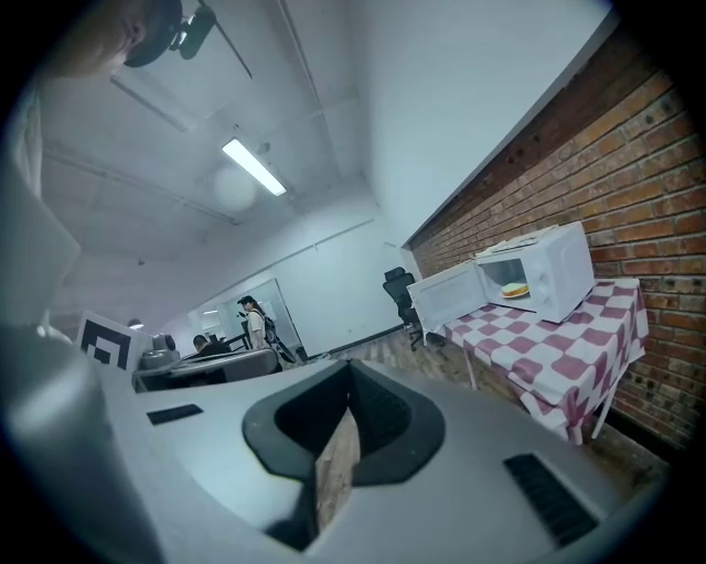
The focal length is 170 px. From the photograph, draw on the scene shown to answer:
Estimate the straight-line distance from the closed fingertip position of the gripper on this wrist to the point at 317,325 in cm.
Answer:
324.1

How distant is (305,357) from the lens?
3216mm

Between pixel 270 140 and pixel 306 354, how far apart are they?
366.9 cm

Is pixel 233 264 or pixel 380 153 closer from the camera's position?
pixel 380 153

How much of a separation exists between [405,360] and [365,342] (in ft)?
4.10

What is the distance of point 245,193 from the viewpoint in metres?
2.55

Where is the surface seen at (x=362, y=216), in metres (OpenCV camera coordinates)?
(0.151, -1.218, 2.996)

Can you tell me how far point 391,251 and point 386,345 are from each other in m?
1.62

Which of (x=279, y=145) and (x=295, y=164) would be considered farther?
(x=295, y=164)

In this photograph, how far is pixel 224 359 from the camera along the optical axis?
0.12m

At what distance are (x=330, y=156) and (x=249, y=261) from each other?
8.665 ft

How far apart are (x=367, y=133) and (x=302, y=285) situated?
269.3cm

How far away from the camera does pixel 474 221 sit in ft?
3.34

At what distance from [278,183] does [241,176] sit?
774 millimetres

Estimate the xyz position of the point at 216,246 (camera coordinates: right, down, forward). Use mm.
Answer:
(-3346, -869, 3373)

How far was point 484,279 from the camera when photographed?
2.307 feet

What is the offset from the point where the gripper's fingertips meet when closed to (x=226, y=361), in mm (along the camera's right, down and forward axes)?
(-102, 15, 8)

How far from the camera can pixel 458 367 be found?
1.34 metres

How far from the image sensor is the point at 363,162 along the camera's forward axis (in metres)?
2.50

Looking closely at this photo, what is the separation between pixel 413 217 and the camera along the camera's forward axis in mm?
1761

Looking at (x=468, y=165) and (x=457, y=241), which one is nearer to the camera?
(x=468, y=165)

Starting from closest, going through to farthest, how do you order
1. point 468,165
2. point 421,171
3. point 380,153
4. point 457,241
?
point 468,165
point 421,171
point 457,241
point 380,153

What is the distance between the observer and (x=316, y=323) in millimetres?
3167

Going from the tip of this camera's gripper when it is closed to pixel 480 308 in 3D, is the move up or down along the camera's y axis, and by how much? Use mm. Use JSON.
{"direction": "down", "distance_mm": 82}

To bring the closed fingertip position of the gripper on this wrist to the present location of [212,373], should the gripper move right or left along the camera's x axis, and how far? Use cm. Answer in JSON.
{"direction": "left", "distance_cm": 11.0}

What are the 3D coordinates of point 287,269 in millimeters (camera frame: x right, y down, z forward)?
(-1331, -248, 3201)

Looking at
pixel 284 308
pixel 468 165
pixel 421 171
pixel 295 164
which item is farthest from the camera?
pixel 284 308
